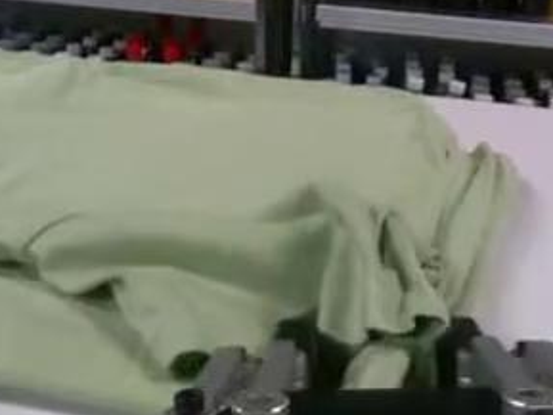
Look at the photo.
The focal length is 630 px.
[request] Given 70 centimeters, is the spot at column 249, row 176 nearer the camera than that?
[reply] yes
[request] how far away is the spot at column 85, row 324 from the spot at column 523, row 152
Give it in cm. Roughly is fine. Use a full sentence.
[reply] In the real scene, the spot at column 523, row 152 and the spot at column 85, row 324 are separated by 28 centimeters, point to point.
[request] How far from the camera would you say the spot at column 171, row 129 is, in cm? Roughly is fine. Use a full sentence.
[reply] From the look of it, the spot at column 171, row 129 is 40 centimeters from the camera.
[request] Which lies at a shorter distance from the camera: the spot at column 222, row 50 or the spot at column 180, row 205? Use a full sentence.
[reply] The spot at column 222, row 50 and the spot at column 180, row 205 differ in depth, and the closer of them is the spot at column 180, row 205.
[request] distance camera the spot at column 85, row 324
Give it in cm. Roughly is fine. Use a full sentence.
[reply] The camera's distance to the spot at column 85, row 324 comes out to 24 centimeters.
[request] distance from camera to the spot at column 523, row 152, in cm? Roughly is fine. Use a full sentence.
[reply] From the lens, the spot at column 523, row 152 is about 39 centimeters away.
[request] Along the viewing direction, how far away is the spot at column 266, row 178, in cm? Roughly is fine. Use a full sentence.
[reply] The picture puts the spot at column 266, row 178 at a depth of 35 centimeters.
